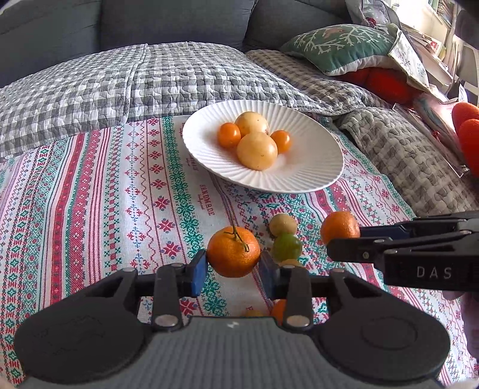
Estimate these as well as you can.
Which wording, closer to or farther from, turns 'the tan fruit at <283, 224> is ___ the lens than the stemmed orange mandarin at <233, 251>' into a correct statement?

farther from

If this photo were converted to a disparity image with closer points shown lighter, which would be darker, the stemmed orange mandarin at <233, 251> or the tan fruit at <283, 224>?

the tan fruit

